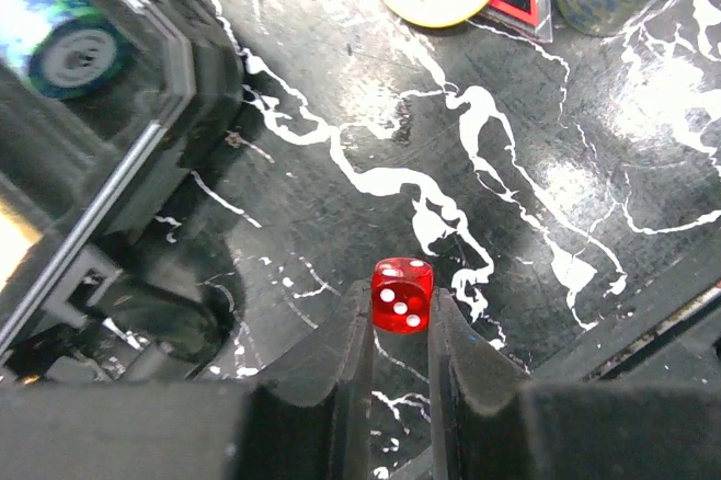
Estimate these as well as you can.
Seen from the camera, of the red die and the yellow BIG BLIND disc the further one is the yellow BIG BLIND disc.
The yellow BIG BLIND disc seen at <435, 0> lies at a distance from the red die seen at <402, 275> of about 3.9 inches.
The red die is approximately 0.7 inches in width.
